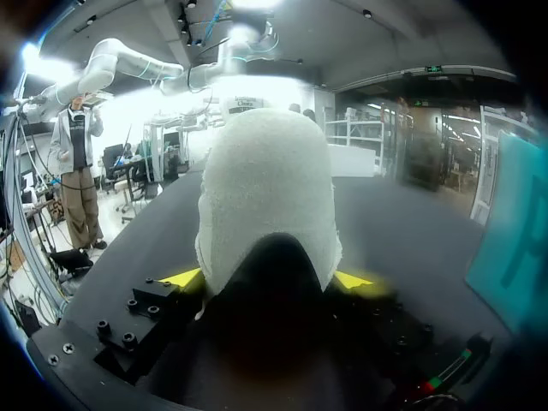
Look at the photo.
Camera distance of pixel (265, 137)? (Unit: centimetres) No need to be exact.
Roughly 7 cm.
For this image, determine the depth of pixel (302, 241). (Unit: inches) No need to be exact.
Roughly 3 in.
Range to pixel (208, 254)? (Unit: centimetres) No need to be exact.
Roughly 8 cm.
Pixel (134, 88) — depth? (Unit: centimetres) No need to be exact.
Roughly 279 cm.
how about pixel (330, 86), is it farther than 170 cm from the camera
Yes.
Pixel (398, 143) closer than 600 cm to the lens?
Yes.
